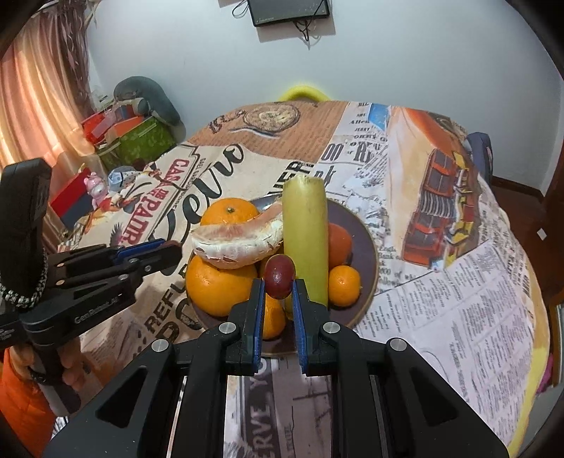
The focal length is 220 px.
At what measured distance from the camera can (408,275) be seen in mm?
183

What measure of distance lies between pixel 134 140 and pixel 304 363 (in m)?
1.52

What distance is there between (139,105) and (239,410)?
162.2 cm

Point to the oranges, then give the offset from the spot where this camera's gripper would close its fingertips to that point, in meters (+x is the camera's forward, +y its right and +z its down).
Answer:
[220,289], offset (0.035, -0.044, 0.008)

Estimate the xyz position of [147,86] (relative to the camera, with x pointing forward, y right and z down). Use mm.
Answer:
(1010, -844, -972)

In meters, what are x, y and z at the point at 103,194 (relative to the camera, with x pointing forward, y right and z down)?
(0.712, -0.737, -0.166)

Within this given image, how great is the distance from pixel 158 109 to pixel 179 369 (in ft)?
5.24

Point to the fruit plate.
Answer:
(366,247)

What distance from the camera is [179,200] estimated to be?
317 millimetres

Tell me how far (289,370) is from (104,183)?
3.264ft

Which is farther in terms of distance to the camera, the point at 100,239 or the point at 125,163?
the point at 125,163

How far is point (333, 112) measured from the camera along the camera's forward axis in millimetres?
443

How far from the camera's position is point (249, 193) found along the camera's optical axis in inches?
12.59

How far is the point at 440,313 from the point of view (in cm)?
14.8

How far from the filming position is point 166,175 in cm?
39.1

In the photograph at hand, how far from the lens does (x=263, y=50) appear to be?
883mm

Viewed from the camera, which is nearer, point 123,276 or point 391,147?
point 123,276

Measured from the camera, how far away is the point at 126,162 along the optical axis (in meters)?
1.13

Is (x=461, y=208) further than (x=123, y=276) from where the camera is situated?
Yes
